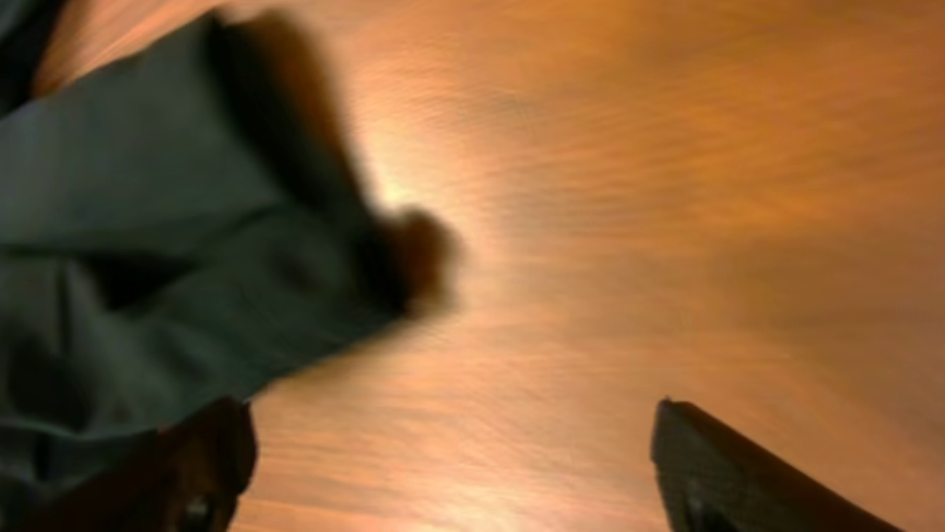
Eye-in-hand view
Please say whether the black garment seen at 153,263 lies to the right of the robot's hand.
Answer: No
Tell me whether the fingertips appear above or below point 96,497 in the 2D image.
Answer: Above
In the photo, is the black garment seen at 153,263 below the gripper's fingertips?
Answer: No
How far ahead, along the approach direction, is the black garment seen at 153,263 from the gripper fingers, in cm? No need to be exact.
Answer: 15 cm
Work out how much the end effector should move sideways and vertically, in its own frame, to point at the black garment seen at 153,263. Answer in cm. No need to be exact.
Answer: 14 cm to the left, then 5 cm down
